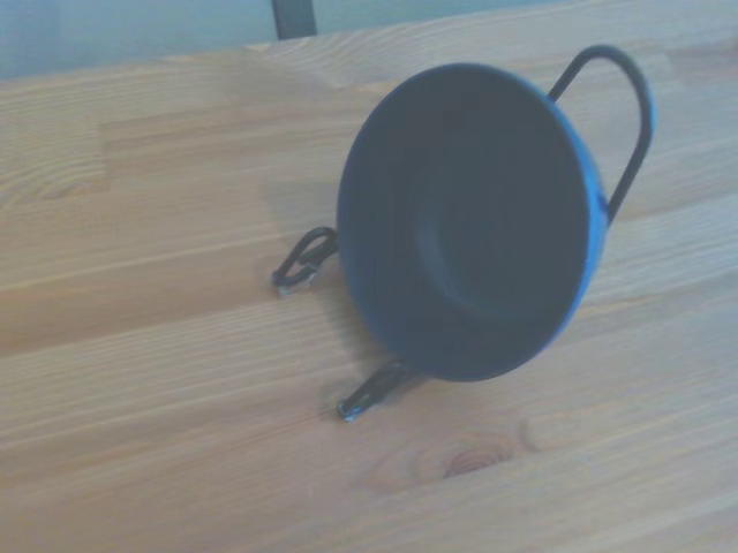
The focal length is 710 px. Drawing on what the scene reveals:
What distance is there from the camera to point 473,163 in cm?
32.9

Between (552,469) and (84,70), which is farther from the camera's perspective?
(84,70)

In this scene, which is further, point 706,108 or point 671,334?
point 706,108

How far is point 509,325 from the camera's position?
0.324 m

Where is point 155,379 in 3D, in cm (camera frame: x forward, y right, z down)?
(32.6, -9.7, 4.6)

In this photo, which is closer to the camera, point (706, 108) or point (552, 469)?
point (552, 469)

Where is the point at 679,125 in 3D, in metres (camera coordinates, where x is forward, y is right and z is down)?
(0.430, 0.188, -0.094)

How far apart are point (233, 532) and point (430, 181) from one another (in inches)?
7.12

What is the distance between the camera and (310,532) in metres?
0.301

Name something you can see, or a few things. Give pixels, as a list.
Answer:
- rack [629,104]

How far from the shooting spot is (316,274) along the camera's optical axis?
0.358 meters

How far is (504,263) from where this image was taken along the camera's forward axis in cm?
33.3

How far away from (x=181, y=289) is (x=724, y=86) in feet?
1.161

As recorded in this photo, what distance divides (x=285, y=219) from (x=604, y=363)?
17.8 centimetres

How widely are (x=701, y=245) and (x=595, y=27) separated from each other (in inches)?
6.57

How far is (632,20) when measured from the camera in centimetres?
47.0

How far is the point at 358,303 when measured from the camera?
335 millimetres

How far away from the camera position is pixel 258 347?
0.338 meters
